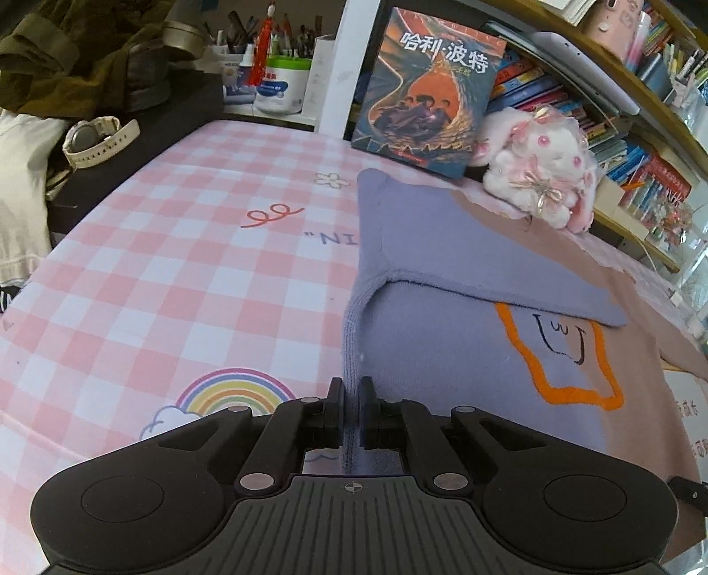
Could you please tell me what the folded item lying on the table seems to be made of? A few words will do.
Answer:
Soft knitted or fleecy fabric
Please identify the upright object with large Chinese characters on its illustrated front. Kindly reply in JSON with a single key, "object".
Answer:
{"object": "book"}
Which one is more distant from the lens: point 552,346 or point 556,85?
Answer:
Point 556,85.
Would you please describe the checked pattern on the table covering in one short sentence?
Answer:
It has a pink and white gingham check.
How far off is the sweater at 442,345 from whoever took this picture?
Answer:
20.4 cm.
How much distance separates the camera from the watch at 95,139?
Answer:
24.1 cm.
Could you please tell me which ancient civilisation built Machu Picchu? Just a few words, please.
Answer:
The Inca civilisation
